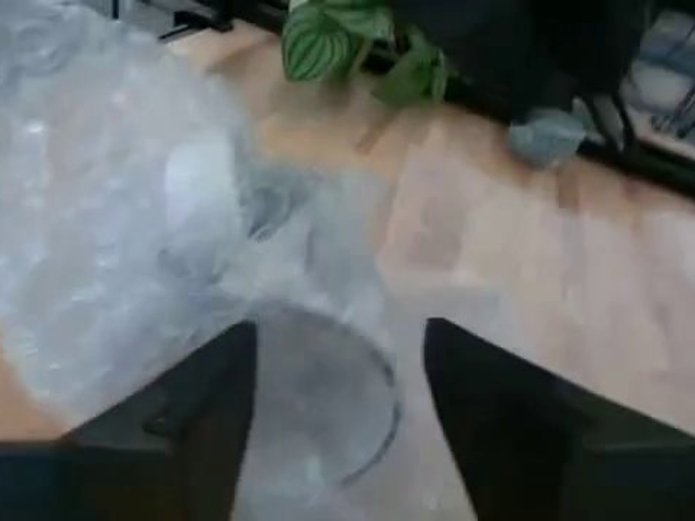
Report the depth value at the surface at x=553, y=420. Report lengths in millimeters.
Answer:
Close to 66mm.
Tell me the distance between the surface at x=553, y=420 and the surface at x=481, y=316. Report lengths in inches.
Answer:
About 8.8in apart.
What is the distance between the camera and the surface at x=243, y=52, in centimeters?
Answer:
Approximately 48.6cm.
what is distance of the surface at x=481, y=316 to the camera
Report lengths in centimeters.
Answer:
Looks like 28.4cm.
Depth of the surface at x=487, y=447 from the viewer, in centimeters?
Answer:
Somewhere near 8.2cm.
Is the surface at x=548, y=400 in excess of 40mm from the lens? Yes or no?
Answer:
Yes.
